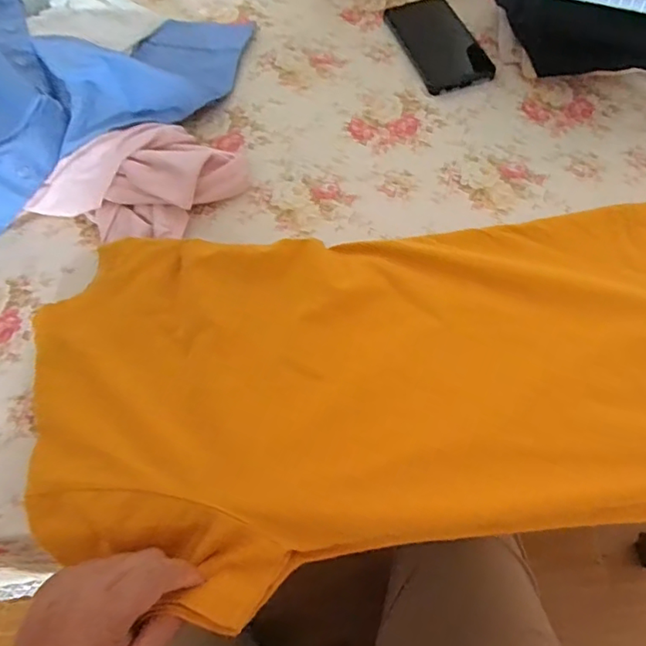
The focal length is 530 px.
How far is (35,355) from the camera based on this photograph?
488 millimetres

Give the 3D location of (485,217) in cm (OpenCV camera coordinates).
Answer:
(15.5, -9.8, 48.5)

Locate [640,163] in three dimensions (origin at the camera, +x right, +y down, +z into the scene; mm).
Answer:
(313, -157, 486)

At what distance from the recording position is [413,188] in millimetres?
520

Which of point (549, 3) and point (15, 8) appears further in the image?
point (15, 8)

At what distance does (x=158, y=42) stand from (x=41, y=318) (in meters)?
0.365

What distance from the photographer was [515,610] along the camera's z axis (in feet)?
1.758

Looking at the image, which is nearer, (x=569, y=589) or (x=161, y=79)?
(x=161, y=79)

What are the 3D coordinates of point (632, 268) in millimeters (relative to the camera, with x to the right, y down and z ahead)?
(263, -46, 415)

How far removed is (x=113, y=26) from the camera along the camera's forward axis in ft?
2.317

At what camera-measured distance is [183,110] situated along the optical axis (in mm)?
613

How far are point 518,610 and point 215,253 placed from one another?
18.83 inches

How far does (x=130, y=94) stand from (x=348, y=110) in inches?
8.75

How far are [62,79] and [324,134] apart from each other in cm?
26.2

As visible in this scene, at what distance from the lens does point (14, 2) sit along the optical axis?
764mm

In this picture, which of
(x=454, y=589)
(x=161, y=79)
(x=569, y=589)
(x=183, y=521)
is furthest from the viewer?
(x=569, y=589)

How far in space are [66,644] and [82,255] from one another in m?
0.335

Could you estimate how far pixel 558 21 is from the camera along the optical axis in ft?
1.647

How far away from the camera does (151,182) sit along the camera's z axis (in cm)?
54.2

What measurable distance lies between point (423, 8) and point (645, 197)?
14.90 inches

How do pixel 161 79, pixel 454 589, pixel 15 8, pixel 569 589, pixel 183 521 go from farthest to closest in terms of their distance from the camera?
pixel 569 589 > pixel 15 8 > pixel 161 79 > pixel 454 589 > pixel 183 521

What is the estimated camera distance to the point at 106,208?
1.852 feet
